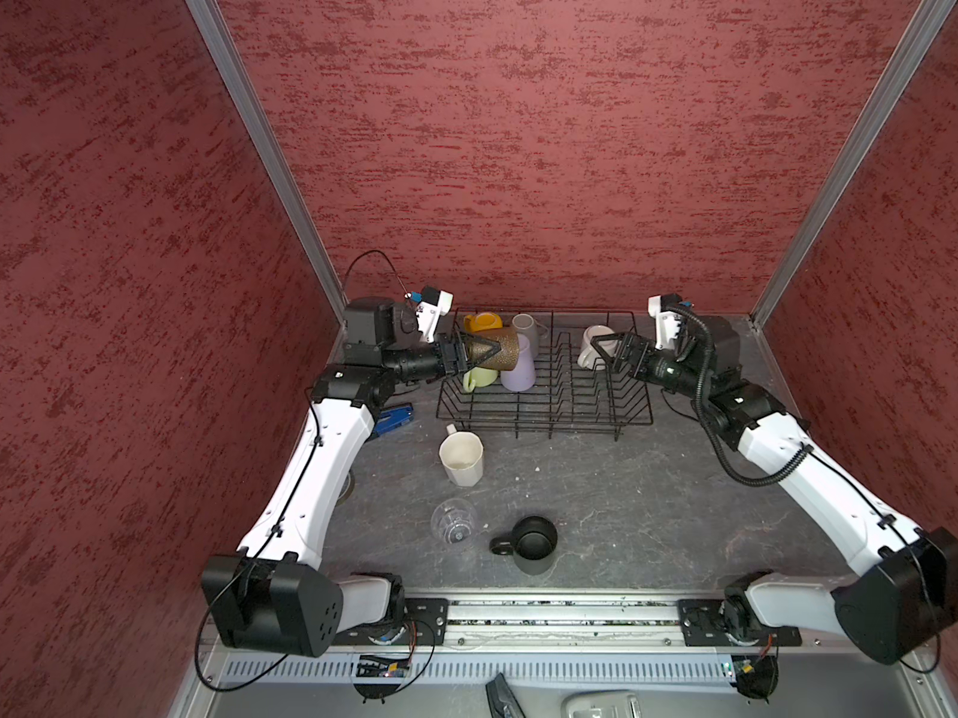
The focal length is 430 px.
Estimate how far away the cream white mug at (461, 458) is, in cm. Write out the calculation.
True span ~ 10.7 cm
Endpoints: (461, 431), (461, 486)
Span in pixels = 486 - 431 = 55 px
Depth = focal length * true span / span in pixels = 430 * 10.7 / 55 = 83.7 cm
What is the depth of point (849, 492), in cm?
46.4
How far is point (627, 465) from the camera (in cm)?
95.4
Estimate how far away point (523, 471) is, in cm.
94.0
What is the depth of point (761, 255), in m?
1.127
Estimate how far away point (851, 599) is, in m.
0.452
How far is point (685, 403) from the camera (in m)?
1.059
